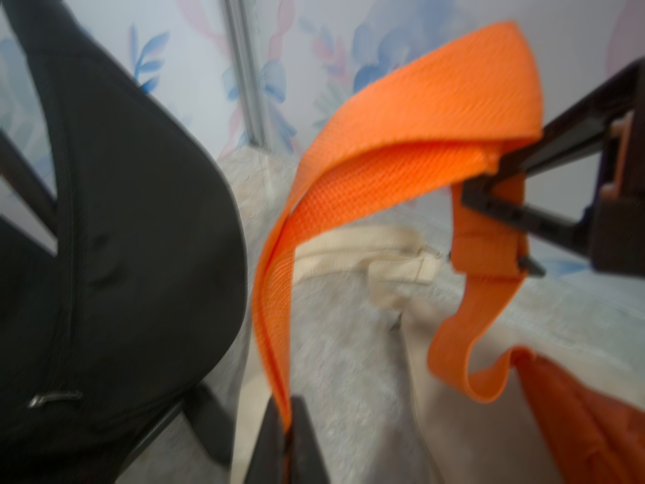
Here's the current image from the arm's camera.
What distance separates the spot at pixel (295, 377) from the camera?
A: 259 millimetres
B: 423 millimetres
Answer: A
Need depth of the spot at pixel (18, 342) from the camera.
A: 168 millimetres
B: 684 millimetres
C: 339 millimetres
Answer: A
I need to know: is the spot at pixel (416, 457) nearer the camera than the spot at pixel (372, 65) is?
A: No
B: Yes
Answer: B
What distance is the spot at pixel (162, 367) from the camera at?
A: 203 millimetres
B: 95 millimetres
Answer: A
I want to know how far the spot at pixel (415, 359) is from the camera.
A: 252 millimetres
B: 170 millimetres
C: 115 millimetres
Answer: A
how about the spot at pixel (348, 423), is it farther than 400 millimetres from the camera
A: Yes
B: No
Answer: B
